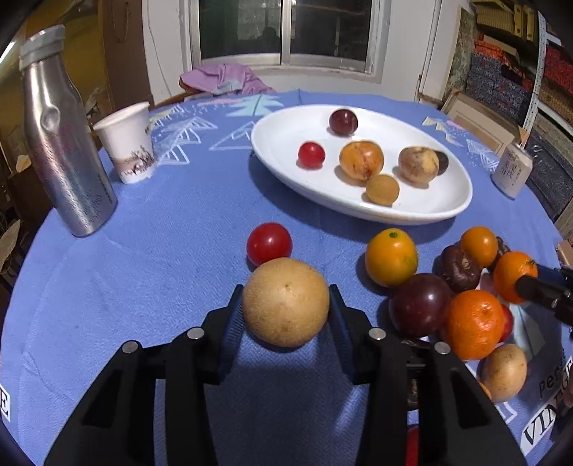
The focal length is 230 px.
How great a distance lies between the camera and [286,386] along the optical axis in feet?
0.328

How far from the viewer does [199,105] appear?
39.2 centimetres

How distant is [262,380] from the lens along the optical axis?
102 mm

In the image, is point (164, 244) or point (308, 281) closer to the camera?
point (308, 281)

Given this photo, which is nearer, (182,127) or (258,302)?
(258,302)

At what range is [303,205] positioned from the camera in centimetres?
19.5

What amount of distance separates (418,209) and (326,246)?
0.103 metres

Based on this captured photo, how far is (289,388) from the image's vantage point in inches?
3.92

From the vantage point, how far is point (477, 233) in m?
0.141

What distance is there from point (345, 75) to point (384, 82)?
10.28 inches

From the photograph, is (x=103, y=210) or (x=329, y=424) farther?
(x=103, y=210)

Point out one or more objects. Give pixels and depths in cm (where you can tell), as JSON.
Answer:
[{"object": "paper cup", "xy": [130, 142], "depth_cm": 18.6}, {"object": "tan round fruit", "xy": [285, 306], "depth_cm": 9.4}, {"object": "white plate", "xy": [451, 206]}, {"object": "dented metal bottle", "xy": [65, 148]}, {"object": "blue tablecloth", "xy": [142, 280], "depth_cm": 13.9}]

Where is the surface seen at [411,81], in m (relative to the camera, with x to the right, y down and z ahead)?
(0.809, -0.983, 1.047)

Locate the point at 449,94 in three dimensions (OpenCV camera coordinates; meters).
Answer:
(1.098, -0.935, 1.000)

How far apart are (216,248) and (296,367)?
0.328ft

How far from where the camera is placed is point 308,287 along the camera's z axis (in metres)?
0.100

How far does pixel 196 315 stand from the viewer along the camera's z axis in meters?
0.125

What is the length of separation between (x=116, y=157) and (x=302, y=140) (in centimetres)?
22.7
